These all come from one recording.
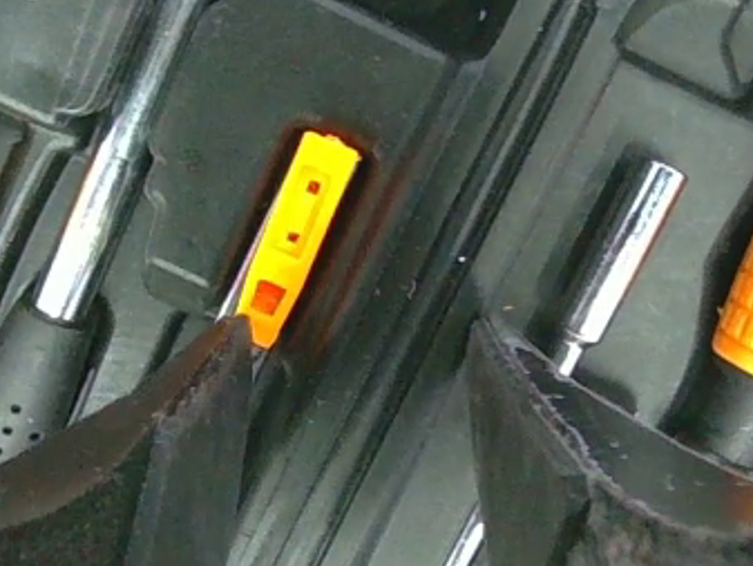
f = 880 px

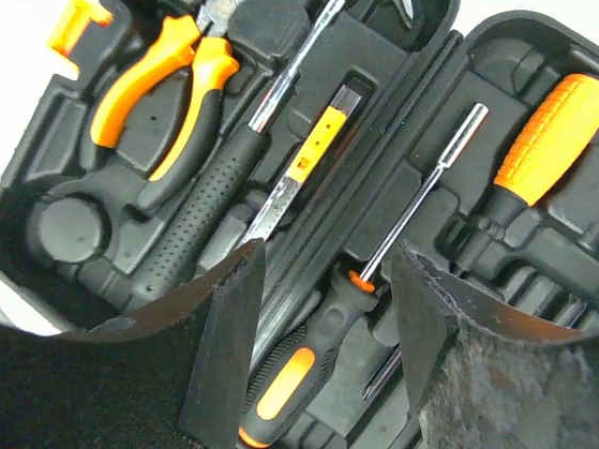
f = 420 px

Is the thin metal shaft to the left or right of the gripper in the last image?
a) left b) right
b)
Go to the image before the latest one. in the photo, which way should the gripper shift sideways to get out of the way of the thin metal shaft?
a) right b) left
a)
